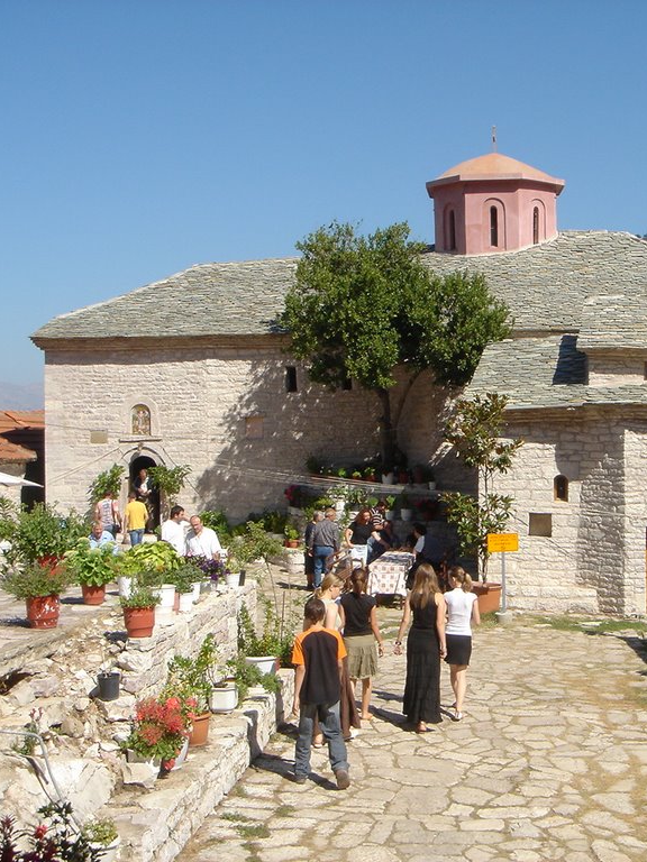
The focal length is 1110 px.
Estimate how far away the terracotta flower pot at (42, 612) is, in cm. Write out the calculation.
Endpoints: (42, 595), (42, 629)
Actual span ≈ 27.4 cm
Span in the image = 629 − 595 = 34 px
Depth = focal length × actual span ÷ span in the image = 1110 × 27.4 ÷ 34 = 894.5 cm
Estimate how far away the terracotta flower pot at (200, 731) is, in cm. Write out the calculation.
Endpoints: (203, 712), (198, 747)
Actual span ≈ 27.8 cm
Span in the image = √((203 − 198)² + (747 − 712)²) = 35 px
Depth = focal length × actual span ÷ span in the image = 1110 × 27.8 ÷ 35 = 881.7 cm
